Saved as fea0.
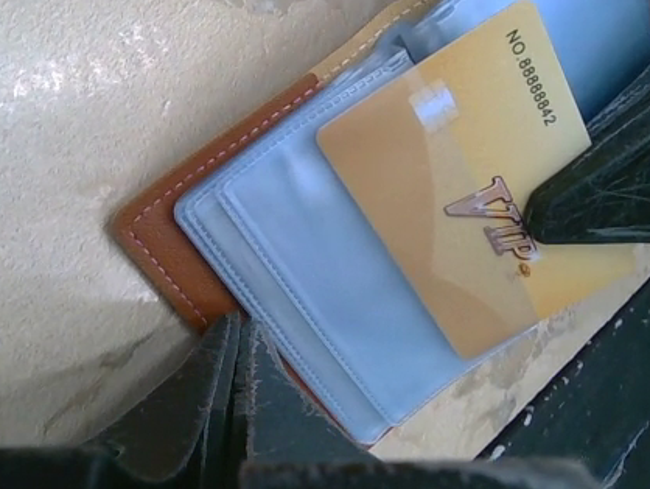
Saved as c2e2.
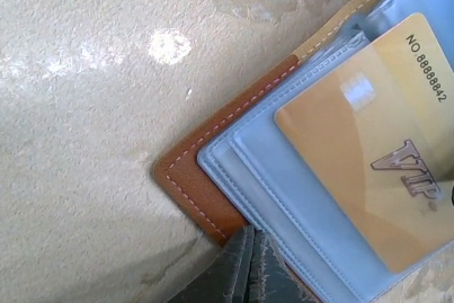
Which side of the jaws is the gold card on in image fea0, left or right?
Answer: right
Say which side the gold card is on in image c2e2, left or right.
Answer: right
